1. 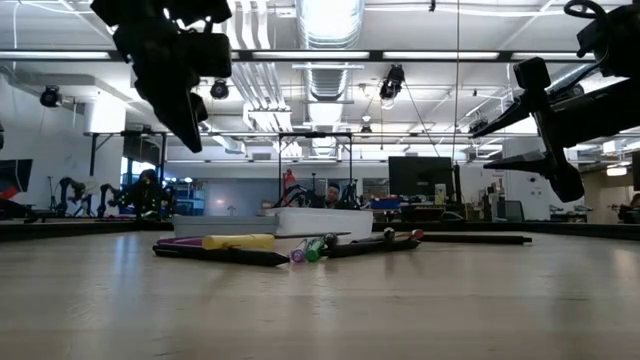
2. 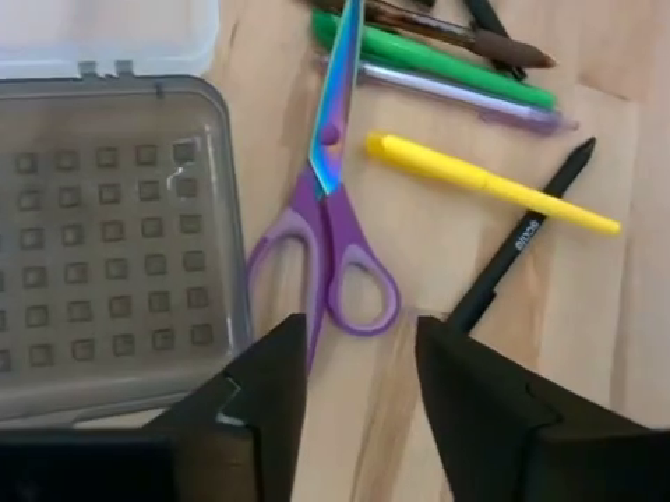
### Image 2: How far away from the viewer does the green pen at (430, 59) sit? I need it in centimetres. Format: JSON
{"answer_cm": 23}

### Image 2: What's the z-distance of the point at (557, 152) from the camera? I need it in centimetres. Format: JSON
{"answer_cm": 25}

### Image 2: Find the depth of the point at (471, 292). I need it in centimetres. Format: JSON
{"answer_cm": 23}

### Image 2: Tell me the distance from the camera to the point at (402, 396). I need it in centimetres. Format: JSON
{"answer_cm": 22}

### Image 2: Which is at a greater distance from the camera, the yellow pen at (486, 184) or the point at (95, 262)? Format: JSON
{"answer": "yellow pen at (486, 184)"}

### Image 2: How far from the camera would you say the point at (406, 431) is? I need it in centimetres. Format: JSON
{"answer_cm": 22}

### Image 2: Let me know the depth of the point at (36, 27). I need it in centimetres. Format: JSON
{"answer_cm": 20}

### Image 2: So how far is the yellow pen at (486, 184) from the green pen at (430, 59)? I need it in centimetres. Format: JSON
{"answer_cm": 7}

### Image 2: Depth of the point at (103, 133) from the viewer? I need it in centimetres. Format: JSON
{"answer_cm": 20}

